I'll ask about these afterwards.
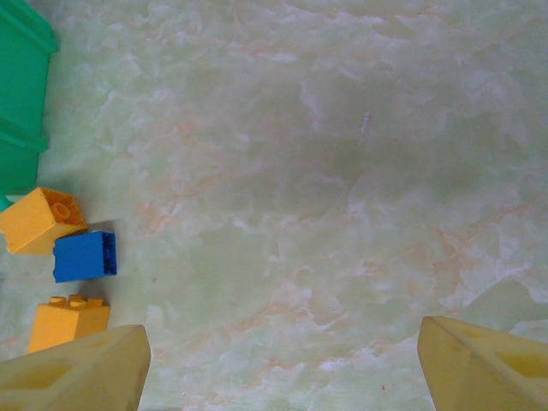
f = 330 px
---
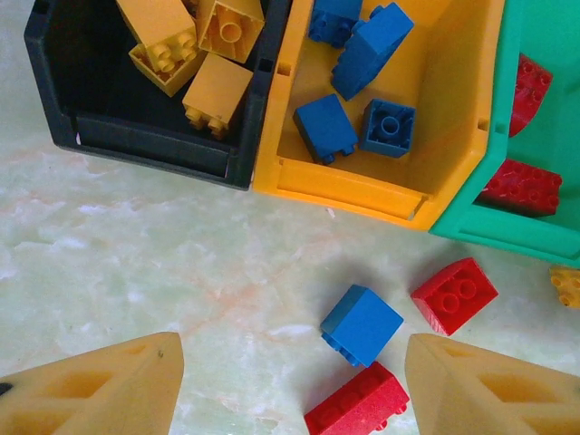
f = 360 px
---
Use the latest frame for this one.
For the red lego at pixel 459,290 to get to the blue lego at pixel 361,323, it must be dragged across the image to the left.
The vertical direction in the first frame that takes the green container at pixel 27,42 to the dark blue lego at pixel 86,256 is down.
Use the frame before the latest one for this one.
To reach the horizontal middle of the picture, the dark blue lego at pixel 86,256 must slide right.
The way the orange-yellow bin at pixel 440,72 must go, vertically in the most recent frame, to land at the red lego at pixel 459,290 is down.
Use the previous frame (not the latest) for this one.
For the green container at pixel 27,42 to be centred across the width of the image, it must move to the right.
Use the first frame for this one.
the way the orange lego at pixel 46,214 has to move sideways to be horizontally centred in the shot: right.
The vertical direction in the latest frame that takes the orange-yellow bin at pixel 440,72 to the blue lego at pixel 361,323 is down.
